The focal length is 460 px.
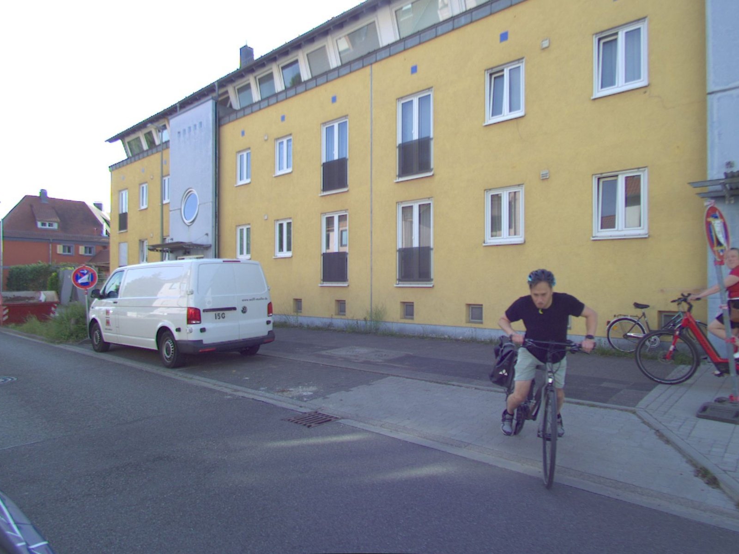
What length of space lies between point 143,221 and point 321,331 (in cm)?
1415

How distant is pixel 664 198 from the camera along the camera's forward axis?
850 centimetres

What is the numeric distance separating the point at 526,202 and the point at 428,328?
3.77 m

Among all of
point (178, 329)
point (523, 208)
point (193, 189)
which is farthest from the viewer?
point (193, 189)

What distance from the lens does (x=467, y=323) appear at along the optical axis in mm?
11136

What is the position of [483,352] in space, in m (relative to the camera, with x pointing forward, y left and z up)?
(8.95, -2.21, -1.42)

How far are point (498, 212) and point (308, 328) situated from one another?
6.51 m

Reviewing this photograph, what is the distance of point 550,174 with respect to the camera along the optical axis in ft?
32.3

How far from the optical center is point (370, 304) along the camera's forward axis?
13.0m

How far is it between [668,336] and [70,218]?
55822 millimetres

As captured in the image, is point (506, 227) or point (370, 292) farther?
point (370, 292)

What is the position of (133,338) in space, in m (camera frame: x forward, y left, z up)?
(9.07, 4.65, -1.18)

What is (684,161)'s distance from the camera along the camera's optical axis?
8.29m

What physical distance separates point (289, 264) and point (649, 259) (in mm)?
10424

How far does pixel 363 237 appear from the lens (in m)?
13.3

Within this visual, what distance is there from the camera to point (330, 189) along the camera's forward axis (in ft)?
46.7

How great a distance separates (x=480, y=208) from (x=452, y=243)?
1.04 meters

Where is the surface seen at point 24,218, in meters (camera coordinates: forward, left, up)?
(45.16, 33.99, 5.60)

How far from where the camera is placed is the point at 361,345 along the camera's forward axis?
1026 centimetres

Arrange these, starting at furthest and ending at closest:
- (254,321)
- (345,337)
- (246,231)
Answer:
(246,231)
(345,337)
(254,321)

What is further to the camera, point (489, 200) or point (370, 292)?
point (370, 292)

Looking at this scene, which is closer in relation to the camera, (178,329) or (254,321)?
(178,329)

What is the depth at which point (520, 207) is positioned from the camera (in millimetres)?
10335
